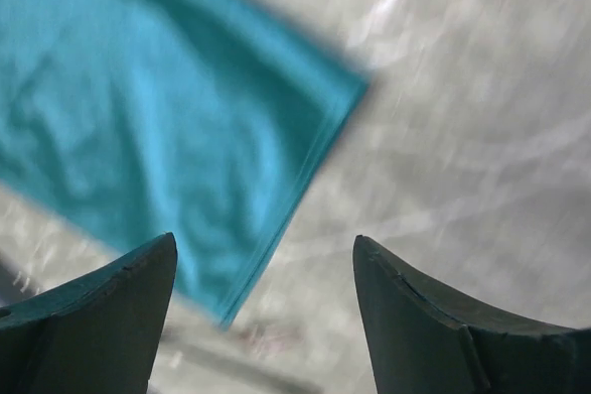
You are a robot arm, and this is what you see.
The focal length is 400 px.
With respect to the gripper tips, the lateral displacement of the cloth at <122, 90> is 10.2 centimetres to the left.
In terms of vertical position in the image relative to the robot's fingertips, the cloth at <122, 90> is further up.
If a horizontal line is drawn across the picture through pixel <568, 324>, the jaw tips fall above it.
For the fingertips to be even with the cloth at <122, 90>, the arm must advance 14.6 centimetres.
